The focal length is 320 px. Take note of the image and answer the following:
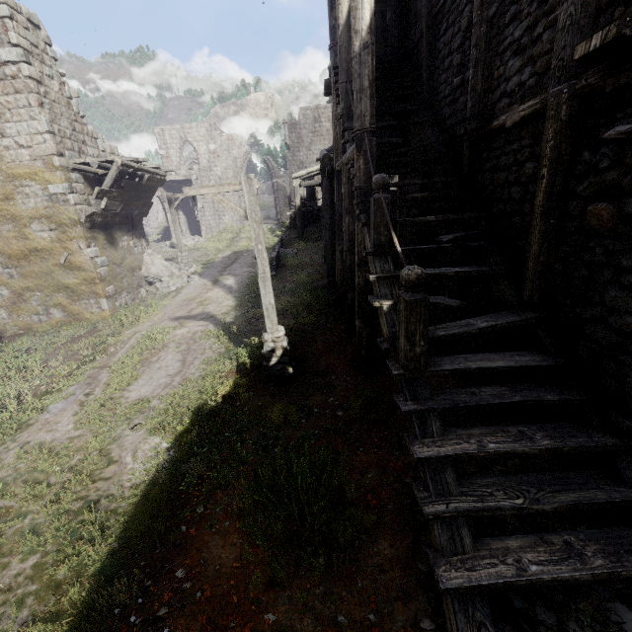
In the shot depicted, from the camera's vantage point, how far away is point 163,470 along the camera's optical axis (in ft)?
18.4

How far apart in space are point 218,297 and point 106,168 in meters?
6.91

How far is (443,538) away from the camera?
3189mm

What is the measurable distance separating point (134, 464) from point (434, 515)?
516 centimetres

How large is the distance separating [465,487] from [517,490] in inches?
20.8

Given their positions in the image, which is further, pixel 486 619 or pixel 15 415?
pixel 15 415

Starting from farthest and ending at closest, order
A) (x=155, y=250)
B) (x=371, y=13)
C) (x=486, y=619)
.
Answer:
(x=155, y=250), (x=371, y=13), (x=486, y=619)

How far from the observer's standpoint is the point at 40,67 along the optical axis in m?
11.5

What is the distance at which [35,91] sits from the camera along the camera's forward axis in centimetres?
1108

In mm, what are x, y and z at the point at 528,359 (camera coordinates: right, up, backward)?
(2762, -570, -4102)

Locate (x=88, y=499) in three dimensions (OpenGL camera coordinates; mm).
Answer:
(-3658, -2944, -5078)

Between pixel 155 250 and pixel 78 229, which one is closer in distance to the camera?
pixel 78 229

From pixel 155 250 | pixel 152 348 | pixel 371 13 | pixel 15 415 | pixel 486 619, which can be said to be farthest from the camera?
pixel 155 250

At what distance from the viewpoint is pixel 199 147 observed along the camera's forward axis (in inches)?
1302

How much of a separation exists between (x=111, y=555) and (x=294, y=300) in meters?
9.84

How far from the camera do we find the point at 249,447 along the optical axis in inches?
235

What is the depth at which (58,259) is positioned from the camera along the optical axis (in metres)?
12.8

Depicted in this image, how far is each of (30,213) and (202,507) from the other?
1369 centimetres

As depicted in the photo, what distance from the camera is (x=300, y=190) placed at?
86.8 feet

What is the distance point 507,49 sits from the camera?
4.93 metres

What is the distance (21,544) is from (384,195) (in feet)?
24.3

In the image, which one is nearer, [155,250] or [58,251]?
[58,251]

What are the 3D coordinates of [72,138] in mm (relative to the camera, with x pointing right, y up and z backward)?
(-9864, 7183, -12805)
